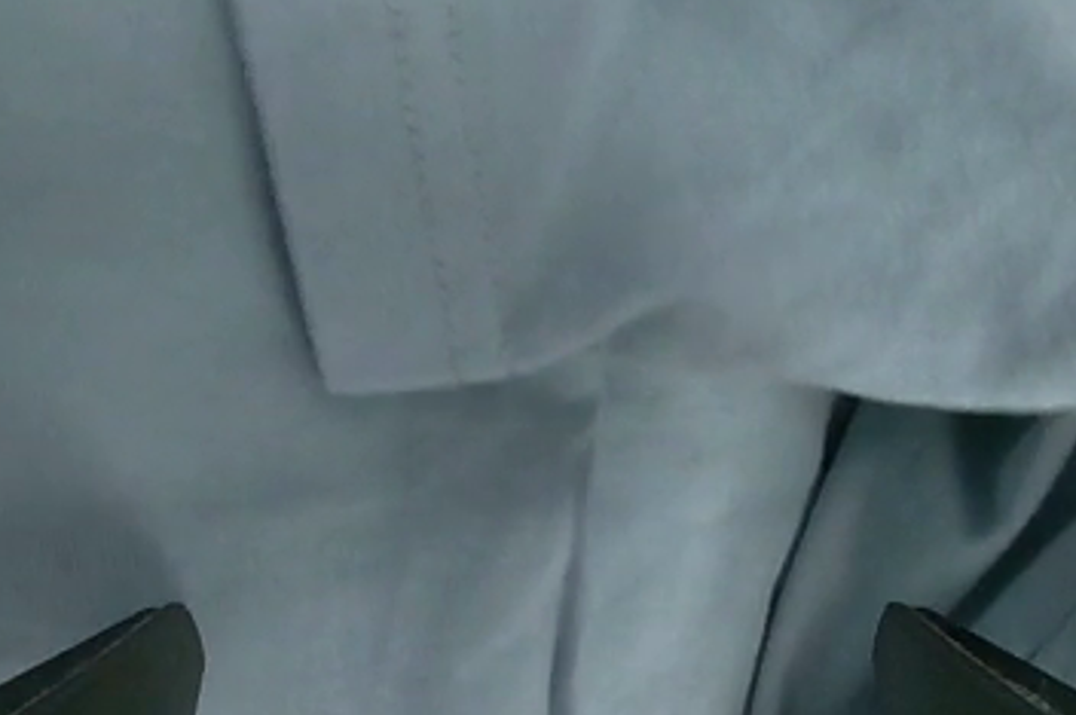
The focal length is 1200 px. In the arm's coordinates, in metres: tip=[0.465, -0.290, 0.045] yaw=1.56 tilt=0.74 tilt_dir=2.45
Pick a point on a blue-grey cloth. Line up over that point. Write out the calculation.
Blue-grey cloth: pixel (527, 230)
Going straight down, the gripper lands at: (472, 587)
Gap right in the picture ≈ 0.005 m
Gap up in the picture ≈ 0.048 m
Picture right, in the arm's axes = (cos(yaw), sin(yaw)) = (cos(1.56), sin(1.56)) = (0.011, 1.000)
Picture up, in the arm's axes = (-sin(yaw), cos(yaw)) = (-1.000, 0.011)
Move = gap right × picture right + gap up × picture up = 0.005 × (0.011, 1.000) + 0.048 × (-1.000, 0.011) = (-0.048, 0.006) m
Goal = tip + move = (0.465, -0.290) + (-0.048, 0.006) = (0.417, -0.284) m
Length of the move = √((-0.048)² + 0.006²) = 0.048 m
Lined up before moving (within 0.02 m)? 0.048 ≥ 0.02, so no
